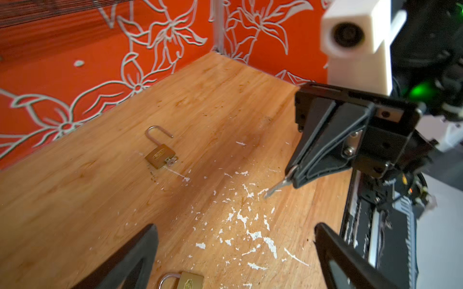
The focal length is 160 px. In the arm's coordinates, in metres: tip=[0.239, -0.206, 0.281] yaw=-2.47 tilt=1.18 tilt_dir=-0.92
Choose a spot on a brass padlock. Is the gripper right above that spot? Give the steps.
Brass padlock: at (161, 157)
Spot straight below the gripper: (227, 272)
Error right in the image ≈ -0.174 m
Error up in the image ≈ 0.219 m
Image right, in the arm's axes = (cos(yaw), sin(yaw)) = (cos(-2.47), sin(-2.47)) = (-0.783, -0.622)
Image up, in the arm's axes = (-sin(yaw), cos(yaw)) = (0.622, -0.783)
Move = error right · image right + error up · image up = -0.174 · (-0.783, -0.622) + 0.219 · (0.622, -0.783) = (0.272, -0.063) m
New position = tip + move = (0.239, -0.206) + (0.272, -0.063) = (0.511, -0.269) m
Distance to move = √(0.272² + (-0.063)²) = 0.279 m
Lined up (within 0.02 m)? 0.279 ≥ 0.02, so no
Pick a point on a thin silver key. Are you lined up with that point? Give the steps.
Thin silver key: at (287, 182)
Spot straight below the gripper: (227, 272)
Error right in the image ≈ 0.047 m
Error up in the image ≈ 0.041 m
Image right, in the arm's axes = (cos(yaw), sin(yaw)) = (cos(-2.47), sin(-2.47)) = (-0.783, -0.622)
Image up, in the arm's axes = (-sin(yaw), cos(yaw)) = (0.622, -0.783)
Move = error right · image right + error up · image up = 0.047 · (-0.783, -0.622) + 0.041 · (0.622, -0.783) = (-0.011, -0.061) m
New position = tip + move = (0.239, -0.206) + (-0.011, -0.061) = (0.228, -0.267) m
Distance to move = √((-0.011)² + (-0.061)²) = 0.062 m
Lined up (within 0.02 m)? 0.062 ≥ 0.02, so no
